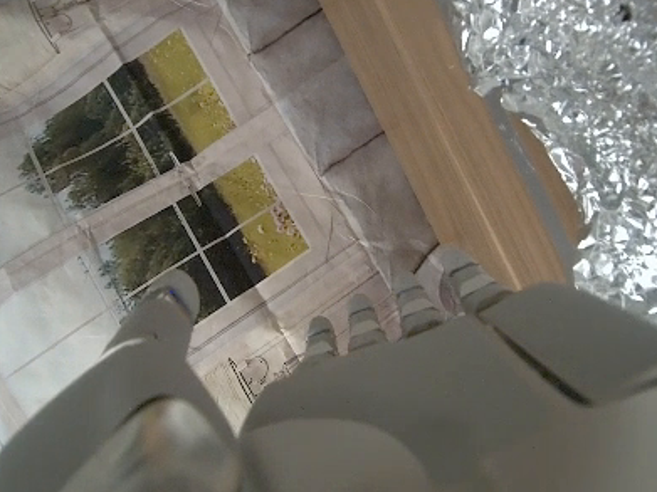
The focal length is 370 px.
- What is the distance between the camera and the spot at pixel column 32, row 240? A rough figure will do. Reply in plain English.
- About 0.47 meters from the camera.
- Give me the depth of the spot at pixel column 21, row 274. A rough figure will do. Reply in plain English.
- Its depth is about 0.46 meters.
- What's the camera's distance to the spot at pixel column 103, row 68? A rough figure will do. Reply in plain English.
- I'd estimate 0.52 meters.
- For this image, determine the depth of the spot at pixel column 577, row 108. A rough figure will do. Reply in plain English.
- The depth is 0.20 meters.
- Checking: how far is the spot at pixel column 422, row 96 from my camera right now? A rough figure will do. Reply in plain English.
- It's roughly 0.38 meters from the lens.
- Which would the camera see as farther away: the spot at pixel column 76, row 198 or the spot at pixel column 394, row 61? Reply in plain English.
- My answer is the spot at pixel column 76, row 198.
